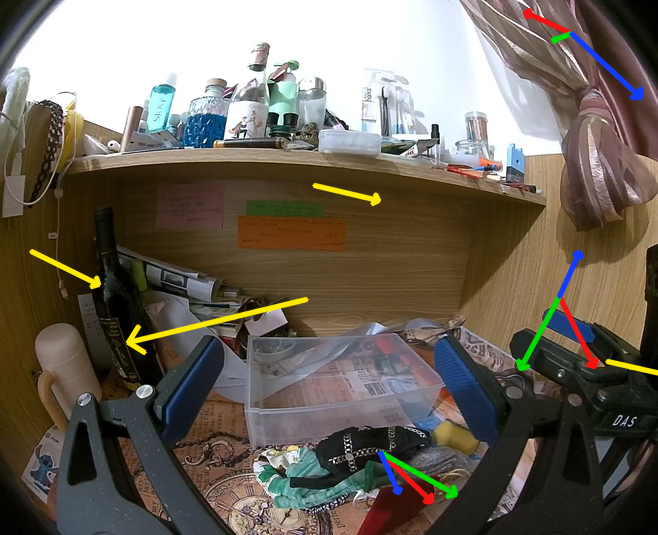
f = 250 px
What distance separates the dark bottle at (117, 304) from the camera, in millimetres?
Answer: 223
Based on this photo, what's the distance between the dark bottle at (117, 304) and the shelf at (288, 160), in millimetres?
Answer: 263
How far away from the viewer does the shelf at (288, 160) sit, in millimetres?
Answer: 236
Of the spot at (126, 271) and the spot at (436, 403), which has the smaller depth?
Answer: spot at (126, 271)
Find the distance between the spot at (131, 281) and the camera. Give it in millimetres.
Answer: 249
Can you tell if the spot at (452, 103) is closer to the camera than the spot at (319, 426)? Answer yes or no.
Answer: No.
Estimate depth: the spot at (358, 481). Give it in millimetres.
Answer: 153
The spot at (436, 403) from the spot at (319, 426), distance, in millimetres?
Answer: 207
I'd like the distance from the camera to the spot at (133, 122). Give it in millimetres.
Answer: 215
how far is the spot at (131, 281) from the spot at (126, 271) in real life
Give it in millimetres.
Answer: 14
